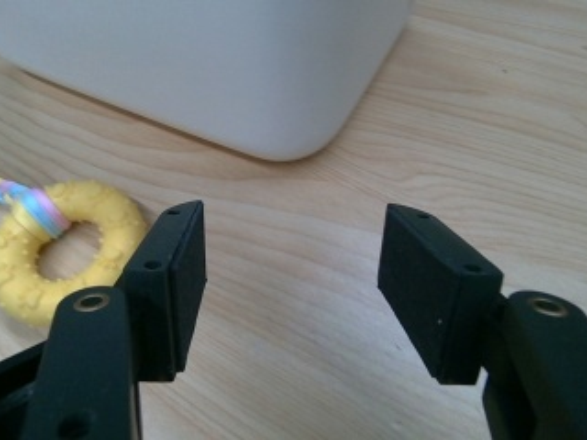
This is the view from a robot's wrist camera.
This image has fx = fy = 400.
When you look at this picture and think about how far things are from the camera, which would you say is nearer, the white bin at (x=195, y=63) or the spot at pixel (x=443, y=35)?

white bin at (x=195, y=63)

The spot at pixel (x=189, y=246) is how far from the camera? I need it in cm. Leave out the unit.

8.5

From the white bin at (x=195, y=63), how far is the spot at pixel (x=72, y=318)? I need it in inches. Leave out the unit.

4.8

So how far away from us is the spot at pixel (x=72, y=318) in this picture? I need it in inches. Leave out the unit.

2.4

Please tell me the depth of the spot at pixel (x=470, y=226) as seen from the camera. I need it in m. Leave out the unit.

0.186

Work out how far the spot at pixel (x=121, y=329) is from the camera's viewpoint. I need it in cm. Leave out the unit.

6.0

